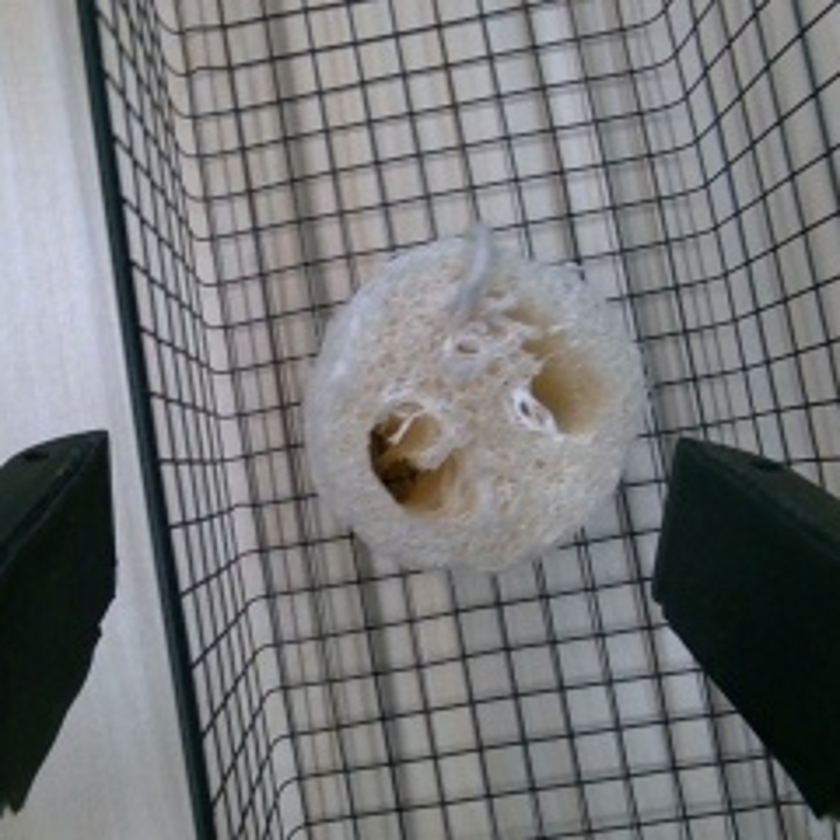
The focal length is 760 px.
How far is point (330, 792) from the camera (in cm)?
21.4
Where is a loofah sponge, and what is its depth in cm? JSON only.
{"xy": [474, 386], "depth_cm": 13.7}
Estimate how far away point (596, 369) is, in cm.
13.5
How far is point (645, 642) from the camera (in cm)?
21.1
